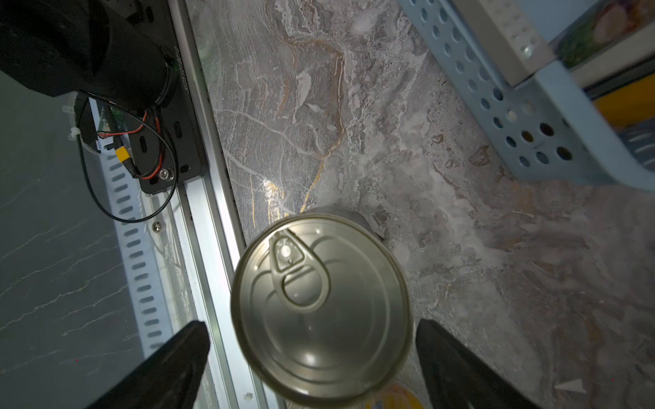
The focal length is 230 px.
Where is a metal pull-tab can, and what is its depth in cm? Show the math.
Location: (321, 308)
Edges: (235, 332), (407, 290)
Span in the image = √((407 − 235)² + (332 − 290)²) = 177 px
Real span ≈ 7.3 cm
Distance from the camera = focal length × real span / span in the image = 230 × 7.3 / 177 = 9.5 cm
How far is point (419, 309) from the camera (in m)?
0.184
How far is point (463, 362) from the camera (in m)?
0.068
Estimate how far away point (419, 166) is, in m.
0.184
